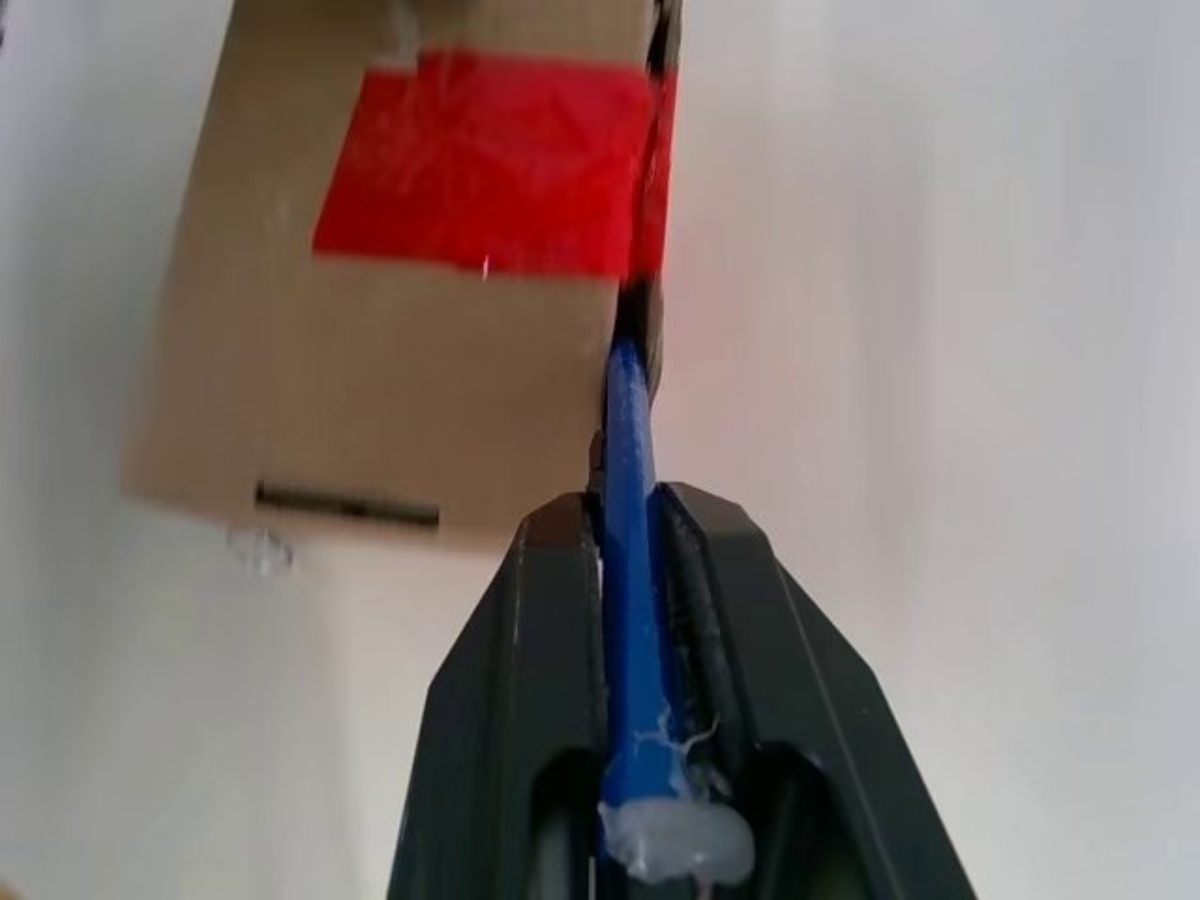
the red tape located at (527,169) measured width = 6 centimeters
